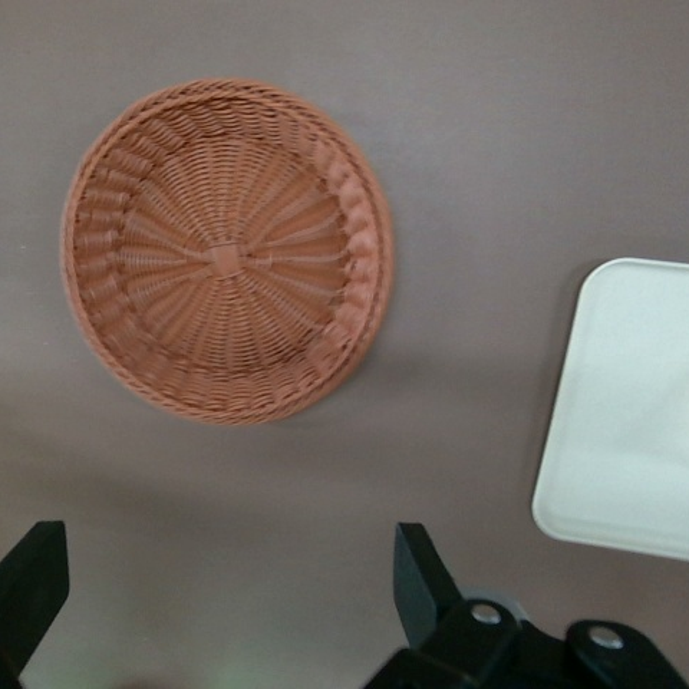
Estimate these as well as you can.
Operator: Are my fingertips within 20 centimeters of the basket at (227, 249)?
Robot: no
